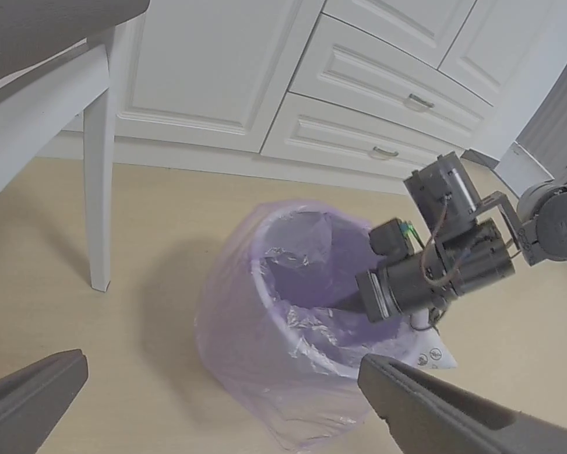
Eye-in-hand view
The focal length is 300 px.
| greater camera distance (the point at column 239, row 341, the point at column 5, row 147) | point at column 239, row 341 |
| range to the point at column 225, row 33 (centimetres) | 49.9 |
| the point at column 299, row 435 depth (centimetres) | 29.2 |
| the point at column 397, row 280 distance to camera (centimetres) | 29.3 |
| dist the point at column 494, row 266 to the point at column 299, row 435 (centimetres) | 25.2 |
